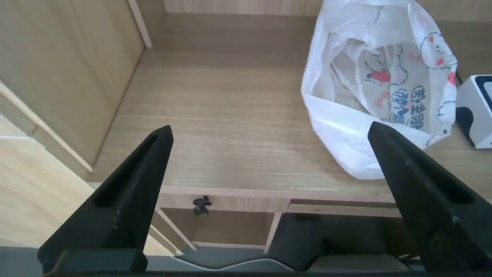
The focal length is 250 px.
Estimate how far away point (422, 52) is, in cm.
44.8
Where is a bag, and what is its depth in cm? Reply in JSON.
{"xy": [378, 78], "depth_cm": 51.0}
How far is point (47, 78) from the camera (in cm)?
30.4
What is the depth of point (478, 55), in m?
0.570
